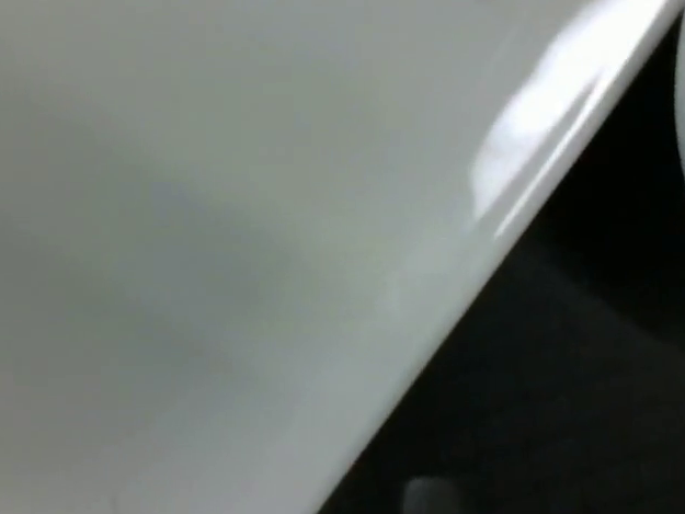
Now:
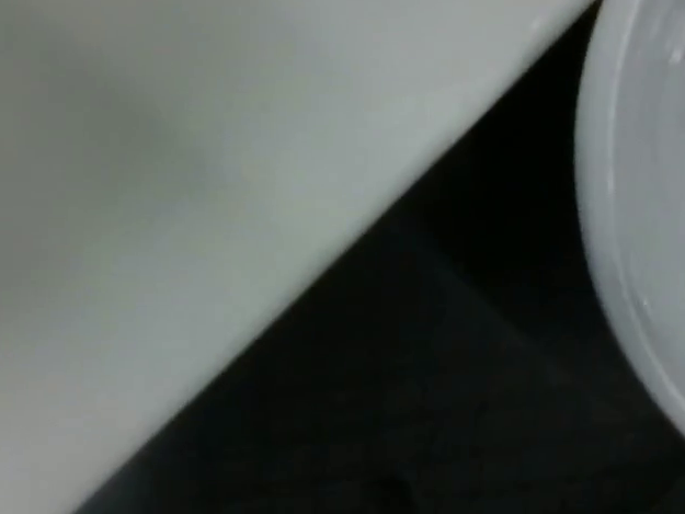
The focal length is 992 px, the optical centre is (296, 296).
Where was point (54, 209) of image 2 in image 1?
[248, 288]
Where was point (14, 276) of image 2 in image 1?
[222, 349]
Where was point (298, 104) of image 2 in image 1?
[430, 167]
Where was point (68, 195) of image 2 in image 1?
[257, 274]
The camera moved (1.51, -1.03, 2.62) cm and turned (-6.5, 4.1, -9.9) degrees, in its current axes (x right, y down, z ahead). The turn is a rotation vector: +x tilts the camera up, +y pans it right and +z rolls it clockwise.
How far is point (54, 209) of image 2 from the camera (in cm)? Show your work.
In image 1: (248, 288)
Lens distortion: small
Corrected for the turn = (248, 288) rotated by (6.5, -4.1, 9.9) degrees = (188, 161)
Disparity in x = 188 - 54 = 134 px
Pixels from centre = 188 - 296 = -108 px
Depth = (focal length * move right - pixels from centre * move ahead) / disparity = (992 * 1.51 - (-108) * 2.62) / 134 = (1497.92 - (-282.96)) / 134 = 1780.88 / 134 = 13.3 cm
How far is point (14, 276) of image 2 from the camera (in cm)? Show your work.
In image 1: (222, 349)
Lens distortion: small
Corrected for the turn = (222, 349) rotated by (6.5, -4.1, 9.9) degrees = (152, 217)
Disparity in x = 152 - 14 = 138 px
Pixels from centre = 152 - 296 = -144 px
Depth = (focal length * move right - pixels from centre * move ahead) / disparity = (992 * 1.51 - (-144) * 2.62) / 138 = (1497.92 - (-377.28)) / 138 = 1875.2 / 138 = 13.6 cm
